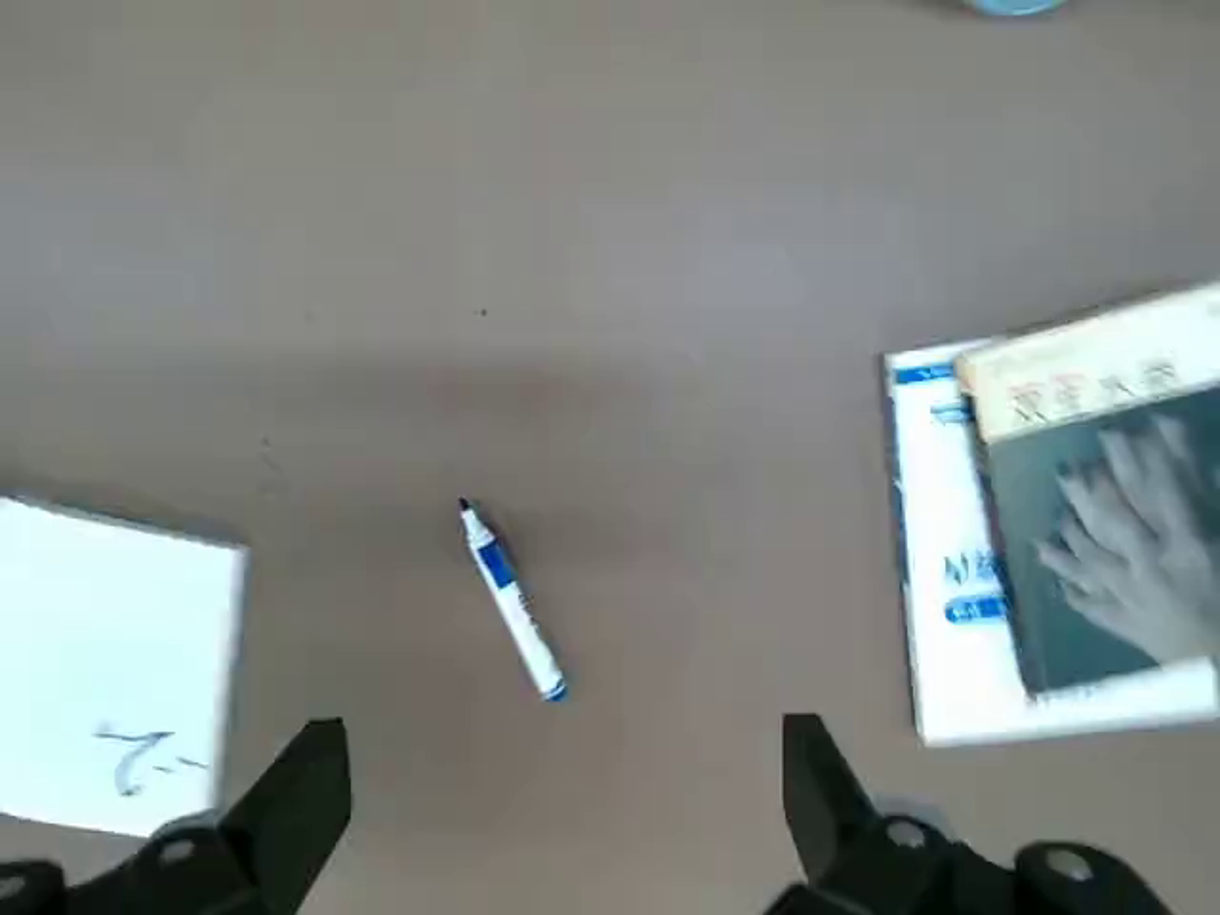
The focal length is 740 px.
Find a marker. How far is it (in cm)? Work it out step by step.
Position in the image: (513, 601)
Edges: (464, 498), (558, 700)
Size in the image = √((558 − 464)² + (700 − 498)²) = 223 px
Physical size ≈ 13.7 cm
Distance = focal length × physical size / size in the image = 740 × 13.7 / 223 = 45.5 cm
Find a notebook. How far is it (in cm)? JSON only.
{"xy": [105, 658], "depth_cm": 46.1}
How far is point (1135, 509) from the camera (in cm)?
40.7
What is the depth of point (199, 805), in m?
0.48
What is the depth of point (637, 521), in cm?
44.4
